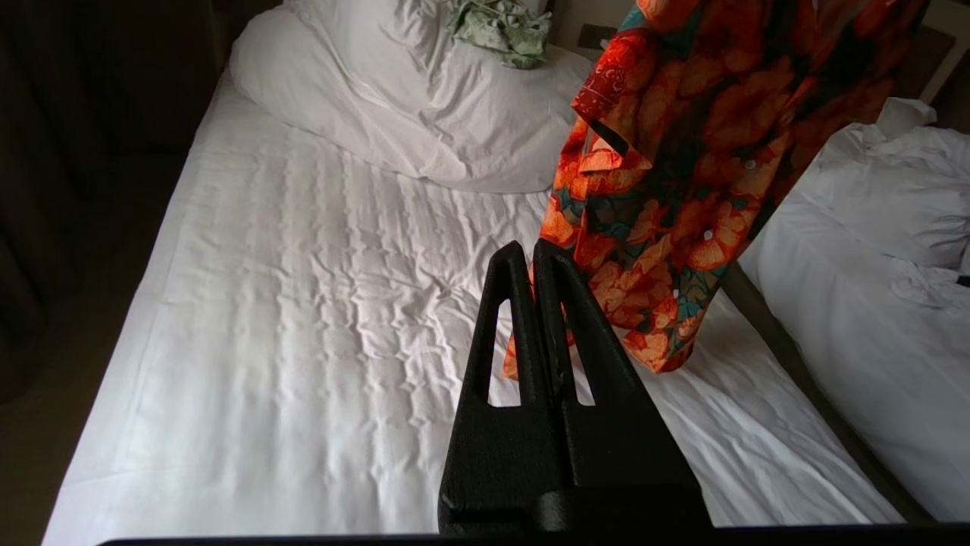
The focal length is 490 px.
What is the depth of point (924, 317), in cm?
121.5
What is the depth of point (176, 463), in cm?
59.5
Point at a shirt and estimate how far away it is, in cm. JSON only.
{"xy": [682, 151], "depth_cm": 50.1}
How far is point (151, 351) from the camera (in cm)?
70.4
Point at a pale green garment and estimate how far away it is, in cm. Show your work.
Position in the image: (500, 26)
Endpoints: (447, 22), (546, 39)
Apparent span = sqrt((546 - 447)^2 + (39 - 22)^2) = 100 px
Physical span: about 23.1 cm
Distance = focal length * physical span / apparent span = 490 * 23.1 / 100 = 113.2 cm
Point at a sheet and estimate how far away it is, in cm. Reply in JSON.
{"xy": [303, 303], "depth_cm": 83.4}
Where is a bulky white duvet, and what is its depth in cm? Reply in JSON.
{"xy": [394, 98], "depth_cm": 112.2}
